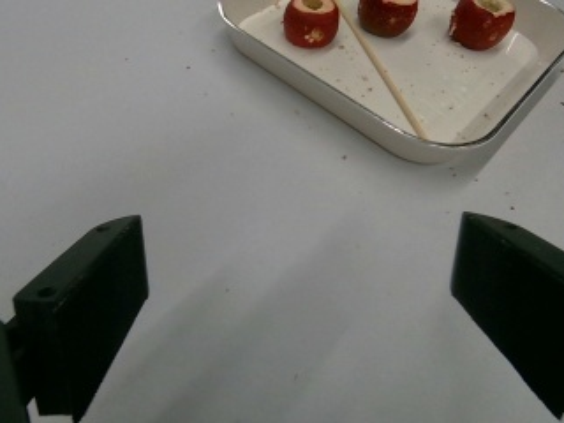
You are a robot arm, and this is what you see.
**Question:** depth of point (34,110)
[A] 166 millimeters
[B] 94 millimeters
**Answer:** [A] 166 millimeters

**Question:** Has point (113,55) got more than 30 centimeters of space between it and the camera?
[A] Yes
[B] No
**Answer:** [B] No

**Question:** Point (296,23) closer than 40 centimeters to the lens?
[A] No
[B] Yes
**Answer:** [B] Yes

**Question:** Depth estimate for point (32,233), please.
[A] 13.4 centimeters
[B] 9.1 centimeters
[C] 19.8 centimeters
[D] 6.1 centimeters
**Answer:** [A] 13.4 centimeters

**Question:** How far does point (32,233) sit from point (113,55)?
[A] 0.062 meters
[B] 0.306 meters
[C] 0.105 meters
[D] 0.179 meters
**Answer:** [C] 0.105 meters

